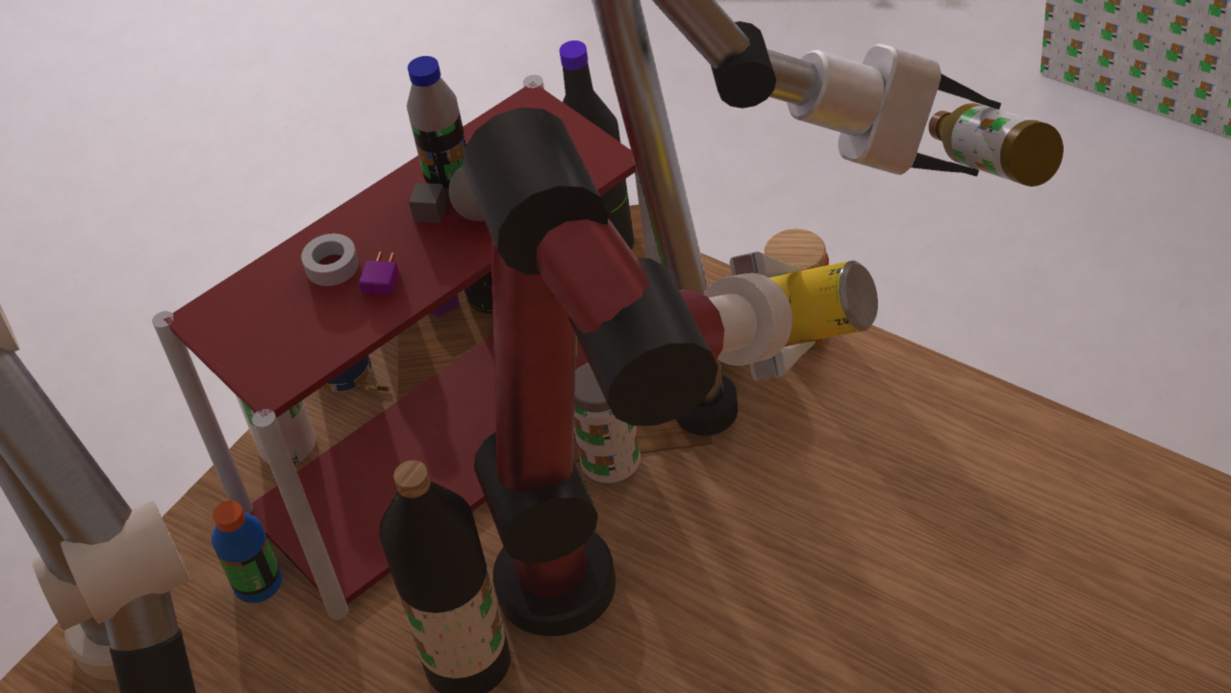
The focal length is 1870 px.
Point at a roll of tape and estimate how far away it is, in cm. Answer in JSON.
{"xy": [333, 269], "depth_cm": 179.9}
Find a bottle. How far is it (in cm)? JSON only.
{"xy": [244, 553], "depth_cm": 190.5}
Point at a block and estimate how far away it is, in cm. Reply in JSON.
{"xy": [428, 202], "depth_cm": 183.5}
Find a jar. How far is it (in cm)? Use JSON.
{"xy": [602, 433], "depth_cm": 195.0}
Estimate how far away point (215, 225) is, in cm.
354.4
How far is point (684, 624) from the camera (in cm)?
189.5
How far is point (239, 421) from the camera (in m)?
3.213
